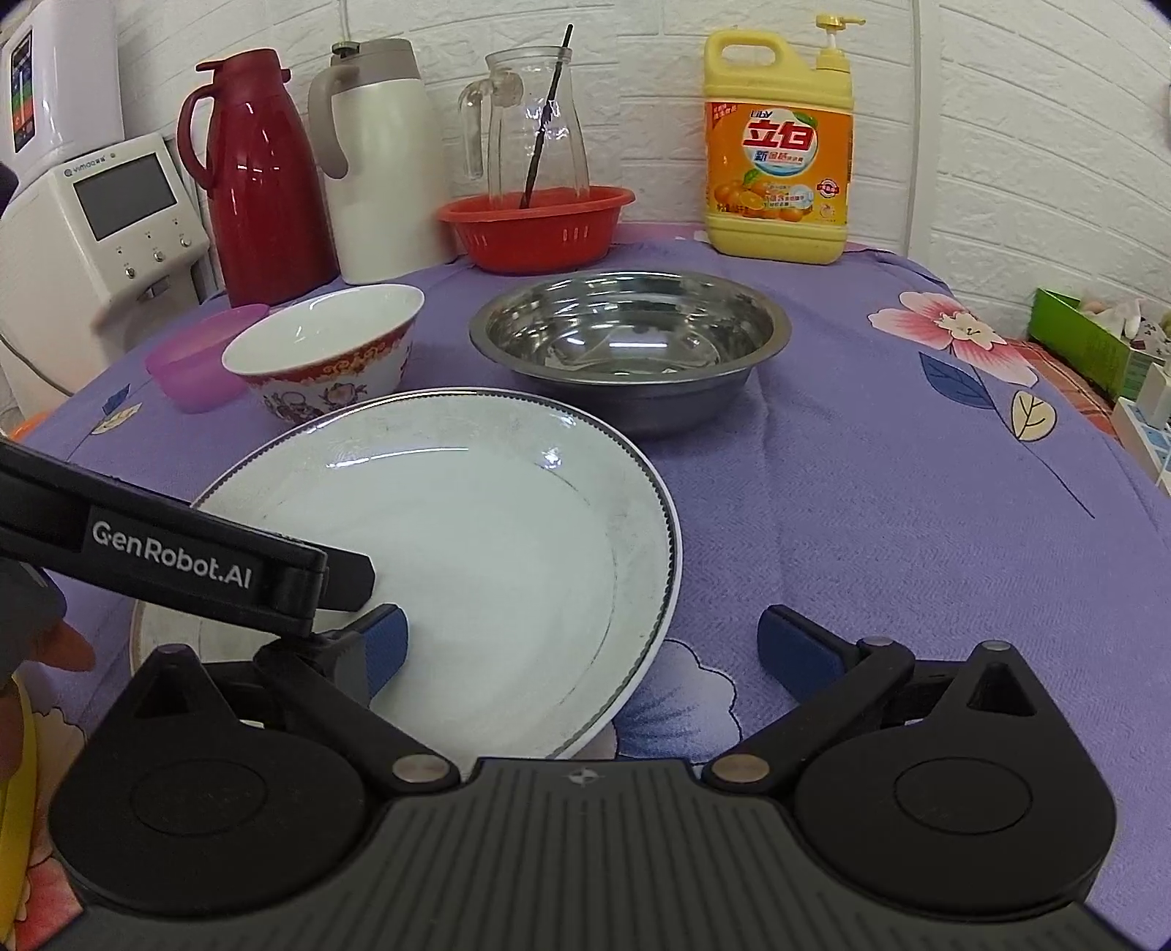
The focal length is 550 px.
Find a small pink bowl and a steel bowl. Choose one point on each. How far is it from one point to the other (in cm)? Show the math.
Small pink bowl: at (195, 359), depth ≈ 26.5 cm
Steel bowl: at (630, 344), depth ≈ 27.4 cm
Offset across the image ≈ 26.1 cm
Depth offset = 27.4 − 26.5 = 0.9 cm
Straight-line distance = √(offset across the image² + depth offset²) = √(26.1² + 0.9²) = 26.1 cm
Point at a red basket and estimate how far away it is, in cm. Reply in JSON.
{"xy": [539, 224], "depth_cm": 41.5}
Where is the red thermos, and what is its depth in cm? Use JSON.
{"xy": [257, 183], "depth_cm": 43.4}
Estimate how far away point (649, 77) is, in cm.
47.2
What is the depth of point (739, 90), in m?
0.388
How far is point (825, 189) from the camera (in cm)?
42.3
